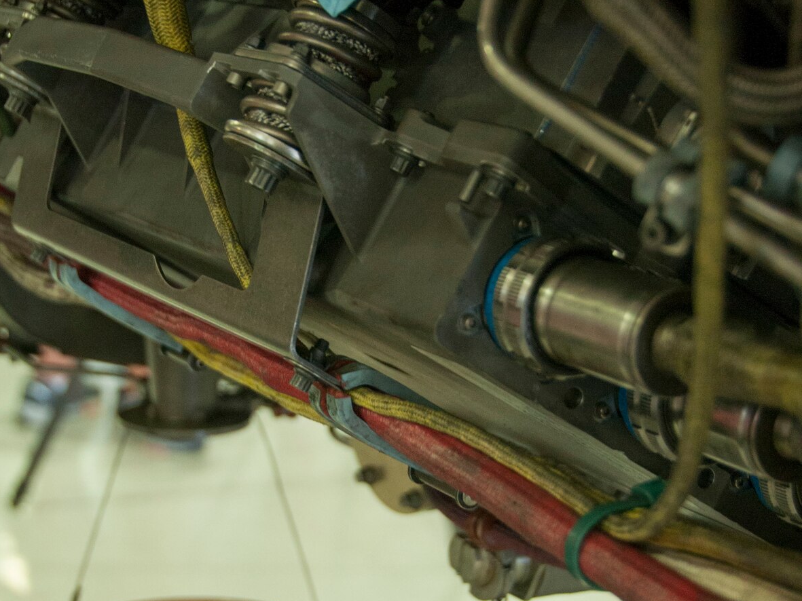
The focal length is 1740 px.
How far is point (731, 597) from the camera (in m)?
0.788
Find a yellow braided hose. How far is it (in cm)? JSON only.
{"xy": [189, 126], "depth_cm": 98.0}
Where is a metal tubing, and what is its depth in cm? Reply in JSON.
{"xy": [525, 79], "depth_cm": 76.1}
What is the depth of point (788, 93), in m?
0.709
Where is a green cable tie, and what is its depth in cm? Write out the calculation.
Position in the image: (599, 517)
Endpoints: (564, 561), (658, 476)
Apparent span = √((658 − 564)² + (561 − 476)²) = 127 px
Real span ≈ 6.1 cm
Distance from the camera = focal length × real span / apparent span = 1740 × 6.1 / 127 = 83.6 cm
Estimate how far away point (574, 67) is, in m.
0.859
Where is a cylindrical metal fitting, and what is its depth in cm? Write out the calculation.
Position in the image: (583, 313)
Endpoints: (495, 282), (680, 384)
Apparent span = √((680 − 495)² + (384 − 282)²) = 211 px
Real span ≈ 10.0 cm
Distance from the camera = focal length × real span / apparent span = 1740 × 10.0 / 211 = 82.5 cm
